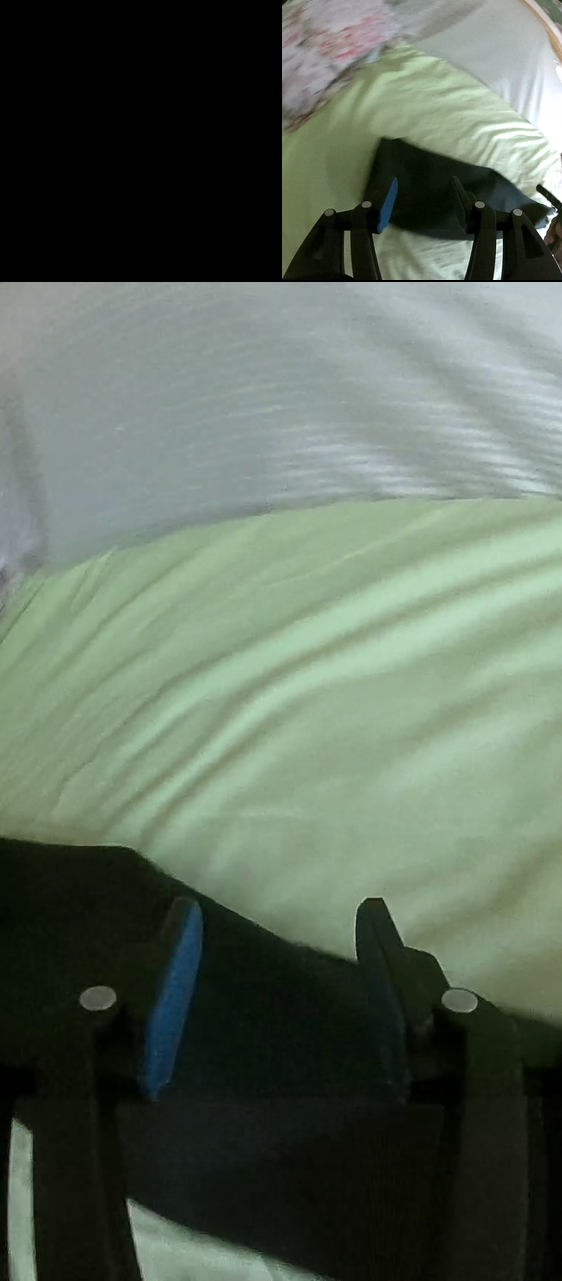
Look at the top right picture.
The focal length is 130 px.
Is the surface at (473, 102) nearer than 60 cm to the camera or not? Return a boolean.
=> true
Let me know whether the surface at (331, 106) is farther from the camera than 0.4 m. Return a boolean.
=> false
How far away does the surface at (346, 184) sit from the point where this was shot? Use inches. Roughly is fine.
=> The surface at (346, 184) sits about 7 in away.
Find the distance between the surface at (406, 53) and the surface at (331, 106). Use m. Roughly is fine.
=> 0.25 m
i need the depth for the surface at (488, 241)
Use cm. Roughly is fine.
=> It's about 4 cm away.
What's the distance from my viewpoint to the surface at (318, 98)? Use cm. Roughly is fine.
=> The camera is 21 cm from the surface at (318, 98).
